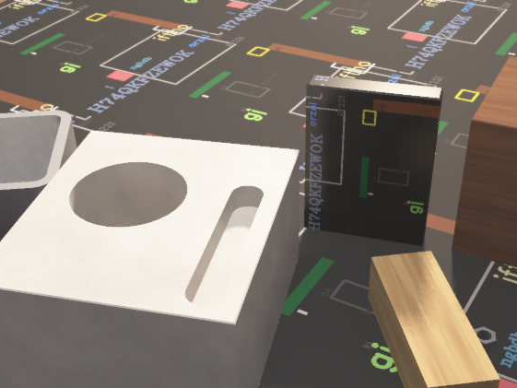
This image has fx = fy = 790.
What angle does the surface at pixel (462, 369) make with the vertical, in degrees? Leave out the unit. 90
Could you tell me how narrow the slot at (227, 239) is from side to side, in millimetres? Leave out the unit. 14
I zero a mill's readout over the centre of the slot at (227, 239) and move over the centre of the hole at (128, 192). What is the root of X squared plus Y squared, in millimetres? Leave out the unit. 57
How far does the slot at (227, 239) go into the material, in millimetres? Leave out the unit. 11
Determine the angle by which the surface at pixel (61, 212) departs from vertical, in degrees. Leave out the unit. 90
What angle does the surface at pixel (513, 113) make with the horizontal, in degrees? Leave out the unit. 0
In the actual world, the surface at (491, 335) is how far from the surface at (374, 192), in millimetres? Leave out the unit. 94
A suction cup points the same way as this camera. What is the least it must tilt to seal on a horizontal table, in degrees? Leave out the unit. 57
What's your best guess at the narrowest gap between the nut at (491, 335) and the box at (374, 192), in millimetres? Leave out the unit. 68
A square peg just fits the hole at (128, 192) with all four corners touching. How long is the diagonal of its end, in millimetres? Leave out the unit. 52
